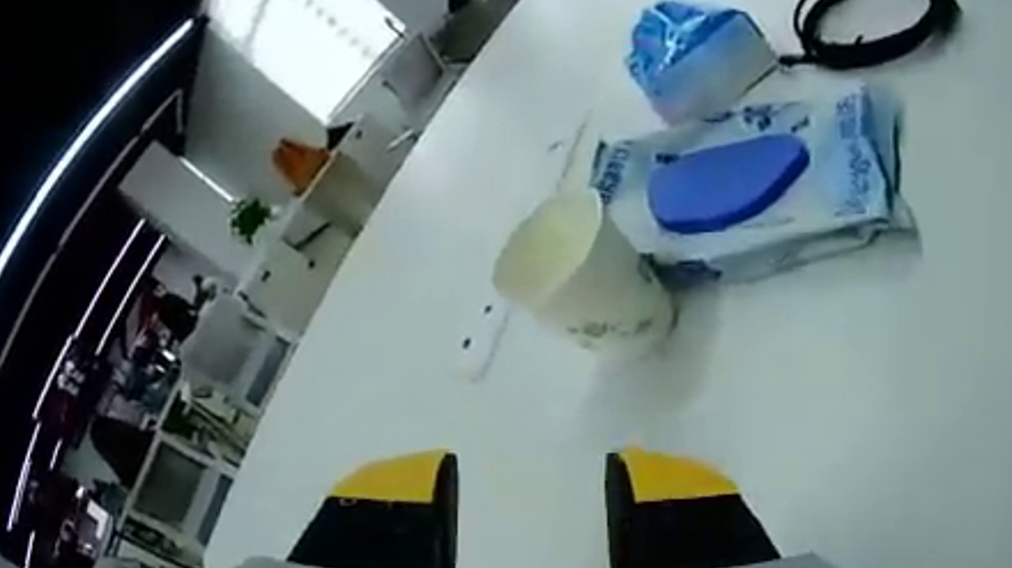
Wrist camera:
Q: How long is the paper cup from one end to the other?
A: 0.04 metres B: 0.09 metres
A: B
Q: distance from the small blue tissue pack located at (698, 56) to the paper cup located at (589, 309)?
A: 0.22 metres B: 0.15 metres C: 0.47 metres D: 0.32 metres
A: A
Q: Determine whether the paper cup is narrower than 0.13 metres.
A: No B: Yes
A: B
Q: What depth would a depth sensor at the camera report for the small blue tissue pack located at (698, 56)?
A: 0.34 metres B: 0.71 metres
A: A
Q: Guess how far the paper cup is from the lens.
A: 0.15 metres B: 0.23 metres C: 0.10 metres
A: B
